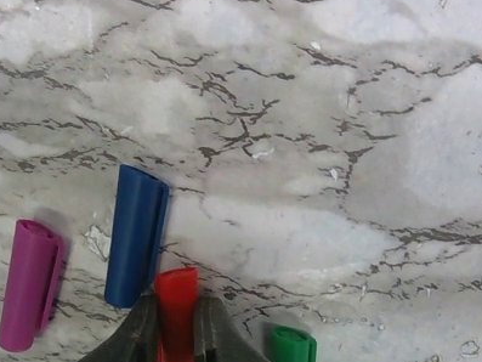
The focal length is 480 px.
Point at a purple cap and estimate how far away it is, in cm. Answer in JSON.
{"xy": [38, 247], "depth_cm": 13.9}
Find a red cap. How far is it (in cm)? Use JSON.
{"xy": [176, 286], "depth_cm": 14.0}
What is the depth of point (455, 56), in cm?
12.7
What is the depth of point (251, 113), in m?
0.134
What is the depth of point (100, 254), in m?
0.148
